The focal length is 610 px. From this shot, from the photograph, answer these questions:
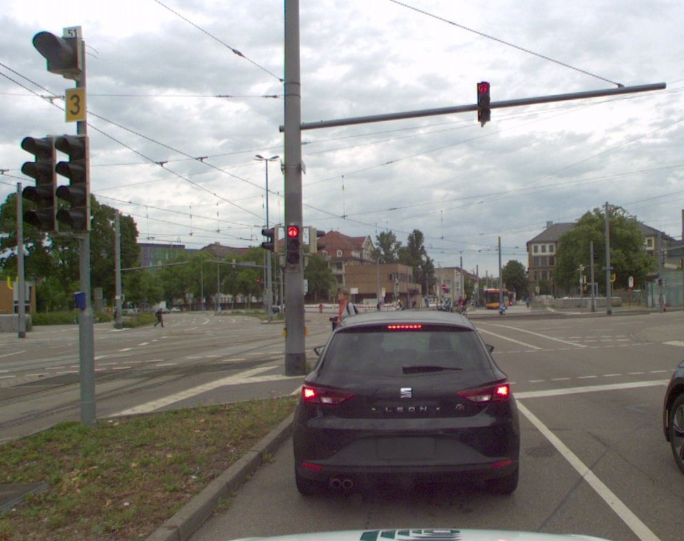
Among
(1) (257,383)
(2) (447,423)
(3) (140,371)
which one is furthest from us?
(3) (140,371)

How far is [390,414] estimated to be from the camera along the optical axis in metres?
4.22

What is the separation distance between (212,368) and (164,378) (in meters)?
2.00

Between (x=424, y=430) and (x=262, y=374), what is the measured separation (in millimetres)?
9929

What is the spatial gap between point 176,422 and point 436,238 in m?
32.1

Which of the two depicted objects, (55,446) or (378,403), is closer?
(378,403)

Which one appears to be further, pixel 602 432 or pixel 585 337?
pixel 585 337

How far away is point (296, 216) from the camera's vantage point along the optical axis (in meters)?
13.3

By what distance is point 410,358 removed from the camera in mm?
4430

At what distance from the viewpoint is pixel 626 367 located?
1357 cm

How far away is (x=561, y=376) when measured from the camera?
11.9 meters

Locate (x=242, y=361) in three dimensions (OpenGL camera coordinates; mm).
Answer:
(-2772, -2606, -17987)

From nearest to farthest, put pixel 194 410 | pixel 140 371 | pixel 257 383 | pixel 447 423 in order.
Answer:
pixel 447 423 → pixel 194 410 → pixel 257 383 → pixel 140 371

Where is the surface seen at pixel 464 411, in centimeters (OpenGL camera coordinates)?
(87, -98, -417)

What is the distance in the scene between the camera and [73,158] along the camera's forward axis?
24.3 feet

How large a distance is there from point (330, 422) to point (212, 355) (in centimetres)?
1708

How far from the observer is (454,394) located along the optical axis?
13.8 ft

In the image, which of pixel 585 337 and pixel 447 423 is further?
pixel 585 337

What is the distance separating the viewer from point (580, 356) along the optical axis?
55.1 ft

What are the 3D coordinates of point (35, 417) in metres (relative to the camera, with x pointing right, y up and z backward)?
(-4.56, -2.21, -9.69)

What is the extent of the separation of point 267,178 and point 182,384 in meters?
43.5

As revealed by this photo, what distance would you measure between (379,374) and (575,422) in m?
4.07

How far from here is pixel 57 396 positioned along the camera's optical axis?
11.8 m
